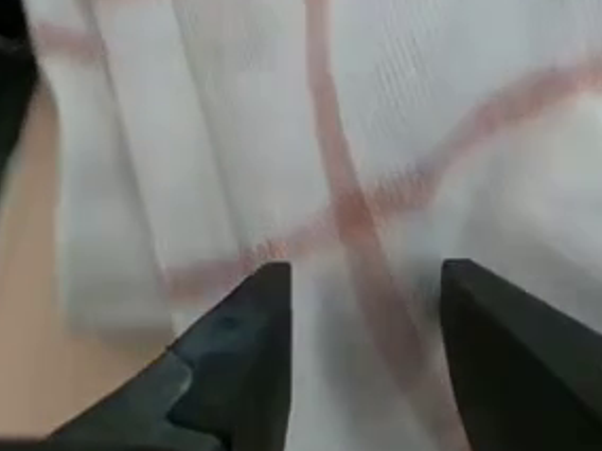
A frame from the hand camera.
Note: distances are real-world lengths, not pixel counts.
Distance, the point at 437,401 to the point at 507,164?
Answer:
Best guess: 4 centimetres.
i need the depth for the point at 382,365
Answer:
11 centimetres from the camera.
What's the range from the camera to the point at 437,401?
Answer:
About 11 centimetres from the camera.
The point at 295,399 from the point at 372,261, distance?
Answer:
The distance is about 3 centimetres.
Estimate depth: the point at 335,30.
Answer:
11 centimetres or so.
